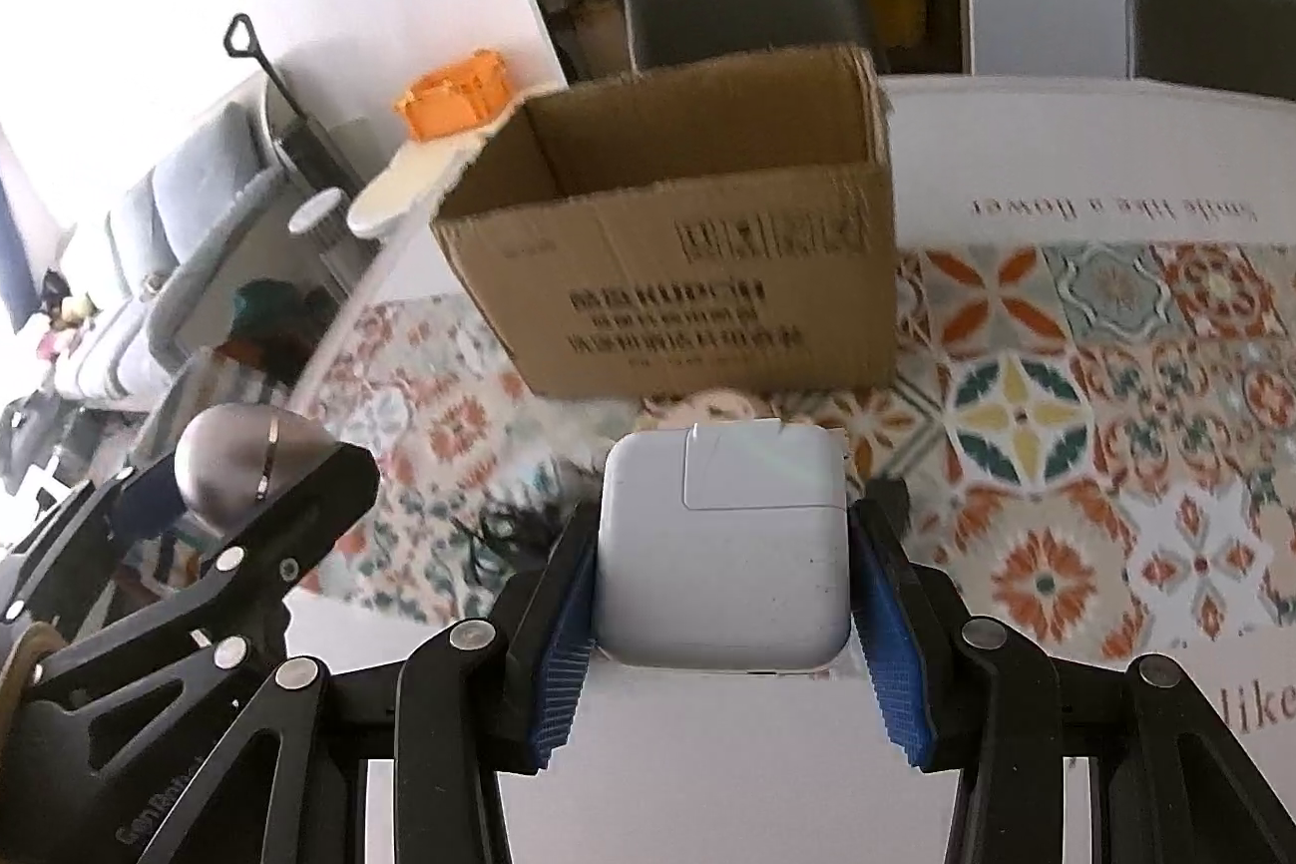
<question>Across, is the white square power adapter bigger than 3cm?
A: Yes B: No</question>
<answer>A</answer>
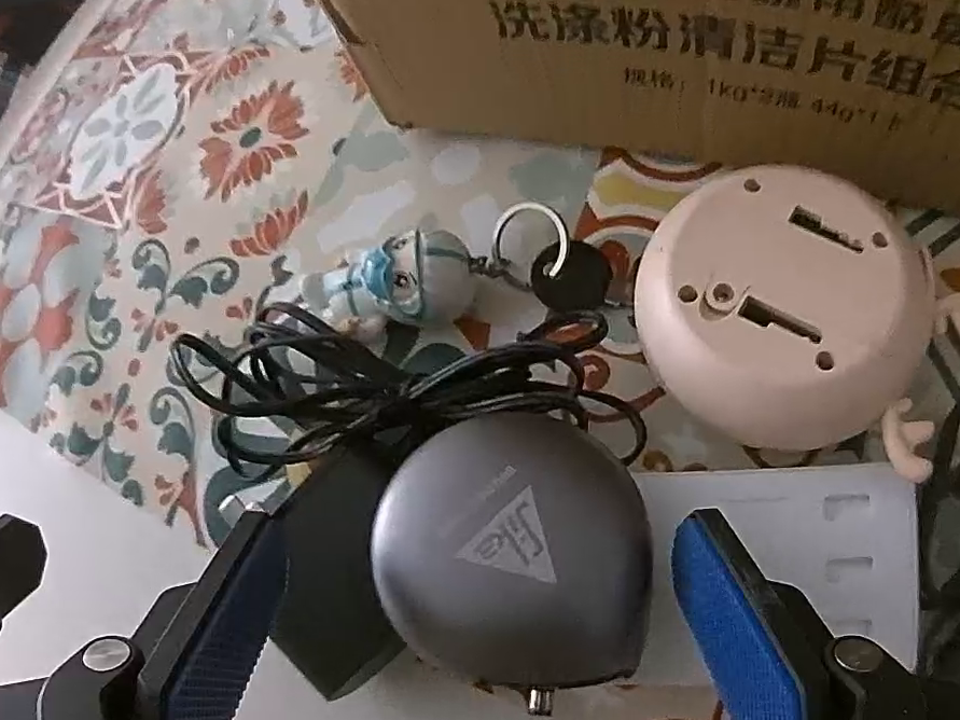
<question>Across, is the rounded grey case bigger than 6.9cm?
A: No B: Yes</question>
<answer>A</answer>
